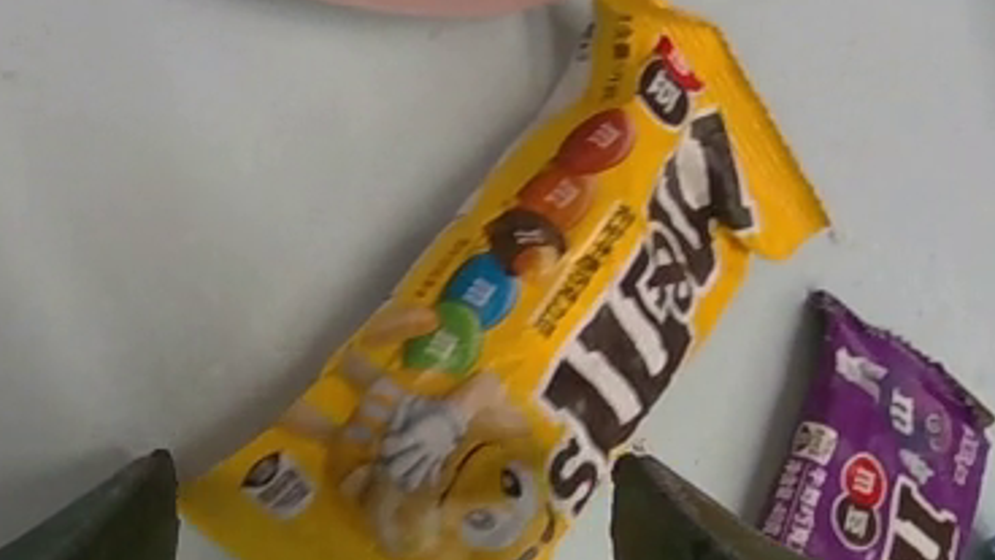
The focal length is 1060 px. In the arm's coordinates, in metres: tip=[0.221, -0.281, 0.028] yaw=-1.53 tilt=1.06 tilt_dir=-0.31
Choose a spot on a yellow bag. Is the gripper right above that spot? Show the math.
Yellow bag: pixel (412, 493)
Where the gripper would land: (388, 485)
Offset right in the image ≈ 0.003 m
Offset up in the image ≈ -0.001 m
Image right, in the arm's axes = (cos(yaw), sin(yaw)) = (cos(-1.53), sin(-1.53)) = (0.041, -0.999)
Image up, in the arm's axes = (-sin(yaw), cos(yaw)) = (0.999, 0.041)
Move = offset right × image right + offset up × image up = 0.003 × (0.041, -0.999) + (-0.001) × (0.999, 0.041) = (-0.001, -0.003) m
Goal = tip + move = (0.221, -0.281) + (-0.001, -0.003) = (0.220, -0.284) m
Distance to move = √((-0.001)² + (-0.003)²) = 0.003 m
Lined up (within 0.02 m)? 0.003 < 0.02, so yes
